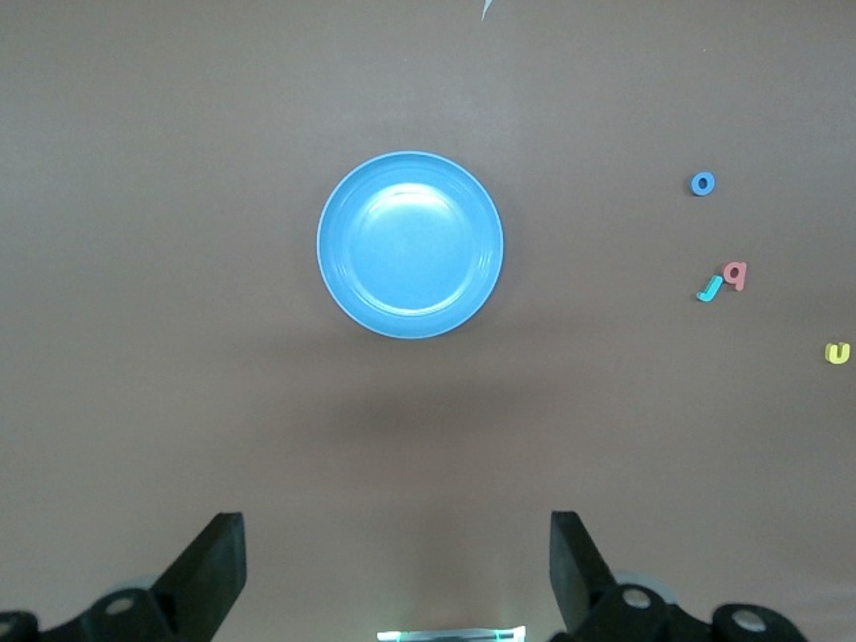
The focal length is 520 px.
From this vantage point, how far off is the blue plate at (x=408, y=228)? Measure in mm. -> 562mm from the camera.
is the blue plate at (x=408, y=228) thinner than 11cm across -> no
